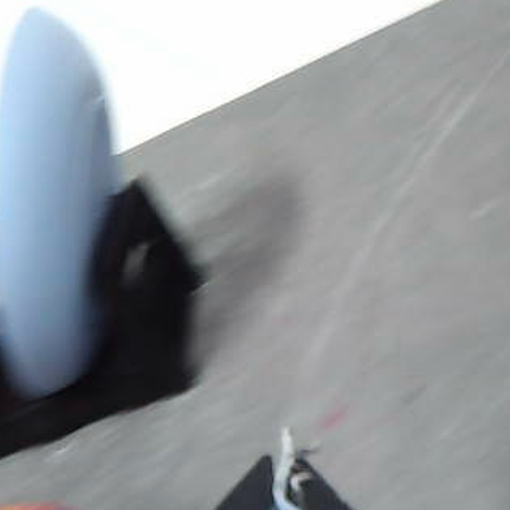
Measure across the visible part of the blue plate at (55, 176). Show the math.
Real span ≈ 17.5 cm
Edges: (39, 395), (64, 26)
Span in the image = √((64 - 39)² + (395 - 26)²) = 370 px
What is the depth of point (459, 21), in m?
0.62
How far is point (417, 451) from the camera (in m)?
0.28
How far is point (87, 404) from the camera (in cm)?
38.8
